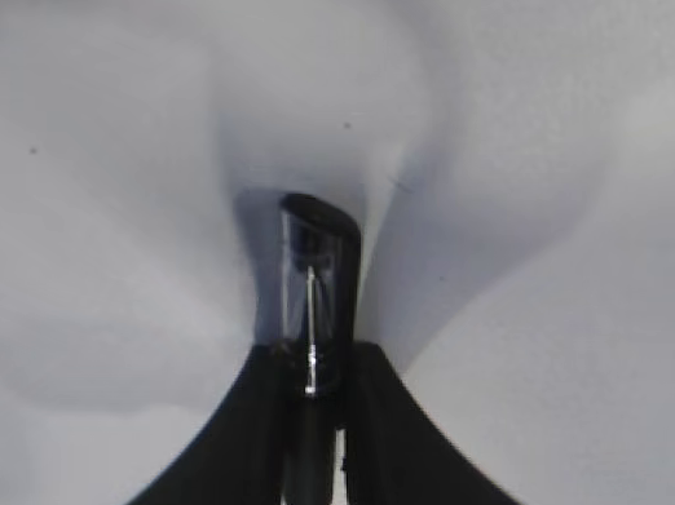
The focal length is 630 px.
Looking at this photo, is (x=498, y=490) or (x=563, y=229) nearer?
(x=498, y=490)

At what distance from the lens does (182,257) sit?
113 mm

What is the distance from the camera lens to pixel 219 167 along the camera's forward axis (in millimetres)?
103

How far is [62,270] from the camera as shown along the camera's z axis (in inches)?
4.57

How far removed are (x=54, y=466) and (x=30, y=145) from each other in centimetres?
7.9

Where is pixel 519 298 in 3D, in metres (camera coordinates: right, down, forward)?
(0.032, 0.008, 0.114)

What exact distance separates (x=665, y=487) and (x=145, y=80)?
12.9 centimetres

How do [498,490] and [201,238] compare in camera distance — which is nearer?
[498,490]

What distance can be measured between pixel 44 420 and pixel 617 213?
12.0 cm

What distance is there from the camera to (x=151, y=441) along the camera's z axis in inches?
5.44

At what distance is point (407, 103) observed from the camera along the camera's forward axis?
0.316 feet

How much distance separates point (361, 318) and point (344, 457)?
0.97 inches

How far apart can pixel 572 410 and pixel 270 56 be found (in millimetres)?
88

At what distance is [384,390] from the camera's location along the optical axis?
9.8cm

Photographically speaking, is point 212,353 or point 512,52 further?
point 212,353

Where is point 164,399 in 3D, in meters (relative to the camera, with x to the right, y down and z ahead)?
(-0.036, 0.030, 0.131)

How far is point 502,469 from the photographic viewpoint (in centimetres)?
13.6

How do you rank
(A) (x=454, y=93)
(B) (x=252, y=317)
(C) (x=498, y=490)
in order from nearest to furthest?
(C) (x=498, y=490), (A) (x=454, y=93), (B) (x=252, y=317)

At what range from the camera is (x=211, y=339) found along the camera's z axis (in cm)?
12.2

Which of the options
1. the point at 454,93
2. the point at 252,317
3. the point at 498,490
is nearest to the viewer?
the point at 498,490

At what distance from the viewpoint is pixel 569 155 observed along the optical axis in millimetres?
100

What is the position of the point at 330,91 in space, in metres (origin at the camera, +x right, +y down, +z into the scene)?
(-0.001, -0.025, 0.096)
